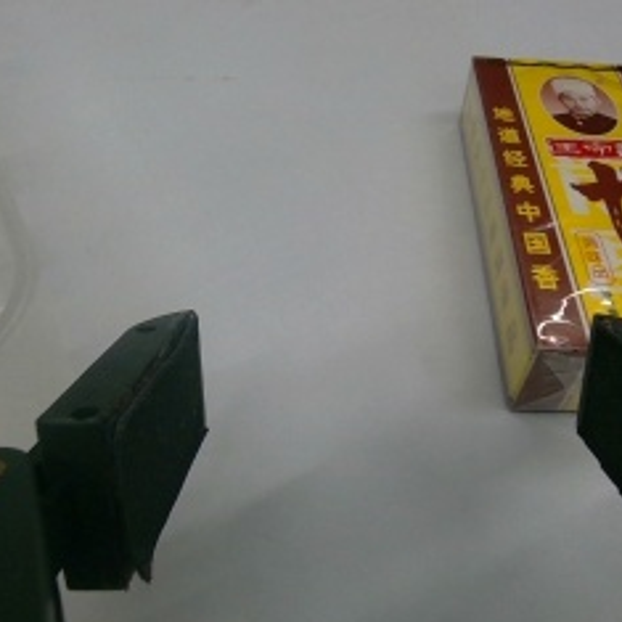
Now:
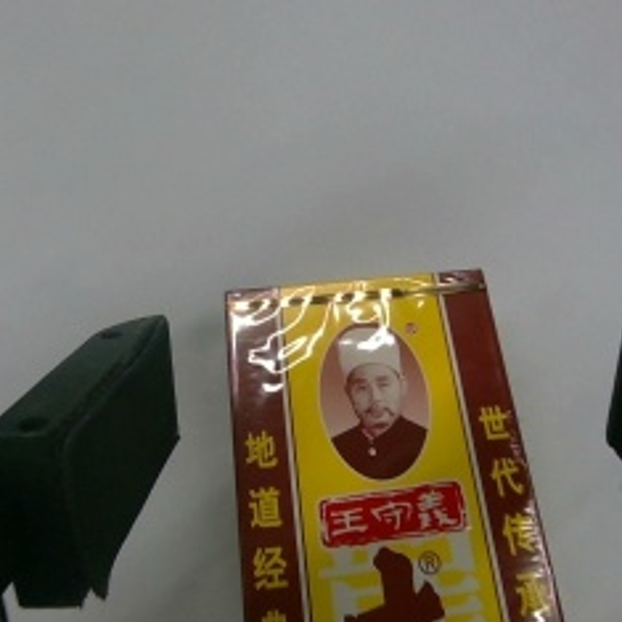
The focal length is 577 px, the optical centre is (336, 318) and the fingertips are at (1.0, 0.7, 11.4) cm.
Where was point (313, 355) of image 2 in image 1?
[534, 84]
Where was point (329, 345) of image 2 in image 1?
[544, 81]
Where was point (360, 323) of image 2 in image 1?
[564, 76]
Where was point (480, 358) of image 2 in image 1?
out of view
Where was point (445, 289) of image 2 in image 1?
[621, 69]
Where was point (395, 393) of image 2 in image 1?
[592, 103]
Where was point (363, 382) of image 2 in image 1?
[570, 97]
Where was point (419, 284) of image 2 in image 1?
[603, 67]
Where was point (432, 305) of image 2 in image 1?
[613, 74]
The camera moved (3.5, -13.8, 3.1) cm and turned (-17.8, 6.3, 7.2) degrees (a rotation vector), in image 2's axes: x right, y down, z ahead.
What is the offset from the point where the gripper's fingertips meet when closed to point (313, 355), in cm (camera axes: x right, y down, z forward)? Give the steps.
Match in image 1: (534, 84)
Lens distortion: small
With the camera's turn undone = (534, 84) rotated by (17.8, -6.3, -7.2) degrees = (450, -176)
Disparity in y = -176 − 355 = -531 px
Pixels from centre = -176 − 318 = -494 px
Depth = (focal length × move down − pixels from centre × move ahead) ÷ disparity = (577 × (-13.8) − (-494) × 3.1) ÷ (-531) = (-7962.6 − (-1531.4)) ÷ (-531) = -6431.2 ÷ (-531) = 12.1 cm
Right of the camera = (x − centre x) × depth ÷ focal length = (313 − 336) × 12.1 ÷ 577 = -0.5 cm
Down from the camera = (y − centre y) × depth ÷ focal length = (355 − 318) × 12.1 ÷ 577 = 0.8 cm
Offset = (right, down, depth) − fingertips = (-0.5, 0.8, 12.1) − (1.0, 0.7, 11.4) = (-1.5, 0.1, 0.7) cm
Between the fingers? maybe
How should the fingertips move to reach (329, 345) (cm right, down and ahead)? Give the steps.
Match in image 1: (544, 81)
Lens distortion: small
With the camera's turn undone = (544, 81) rotated by (17.8, -6.3, -7.2) degrees = (461, -181)
Disparity in y = -181 − 345 = -526 px
Pixels from centre = -181 − 318 = -499 px
Depth = (focal length × move down − pixels from centre × move ahead) ÷ disparity = (577 × (-13.8) − (-499) × 3.1) ÷ (-526) = (-7962.6 − (-1546.9)) ÷ (-526) = -6415.7 ÷ (-526) = 12.2 cm
Right of the camera = (x − centre x) × depth ÷ focal length = (329 − 336) × 12.2 ÷ 577 = -0.1 cm
Down from the camera = (y − centre y) × depth ÷ focal length = (345 − 318) × 12.2 ÷ 577 = 0.6 cm
Offset = (right, down, depth) − fingertips = (-0.1, 0.6, 12.2) − (1.0, 0.7, 11.4) = (-1.1, -0.1, 0.8) cm
Between the fingers? maybe
